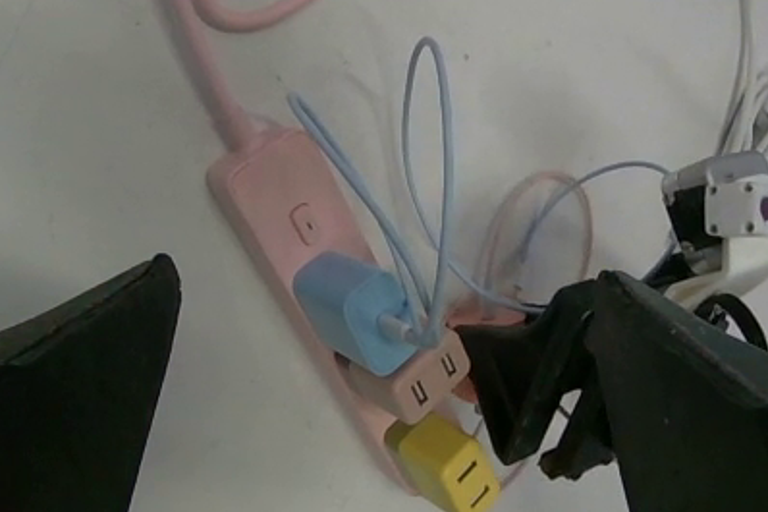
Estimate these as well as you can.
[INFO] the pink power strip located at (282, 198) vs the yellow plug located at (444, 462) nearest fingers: the pink power strip
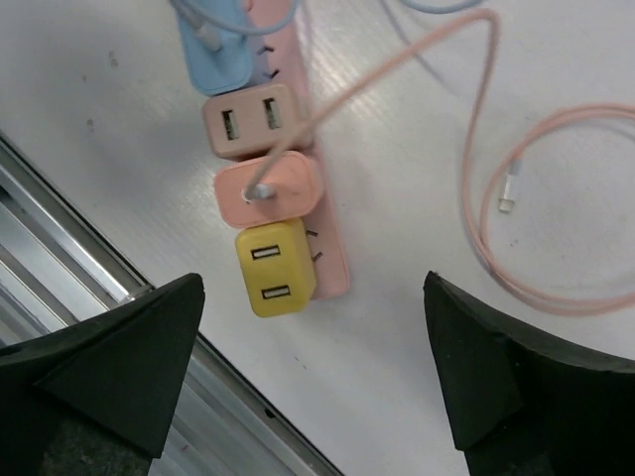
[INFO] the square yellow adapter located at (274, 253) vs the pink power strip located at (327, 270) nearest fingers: the square yellow adapter
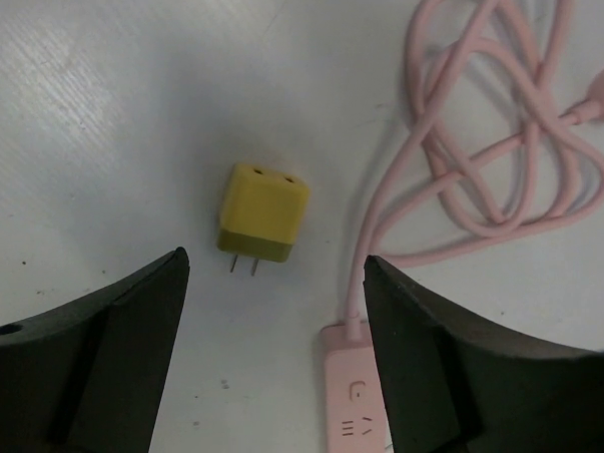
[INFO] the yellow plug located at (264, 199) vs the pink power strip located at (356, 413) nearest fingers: the yellow plug
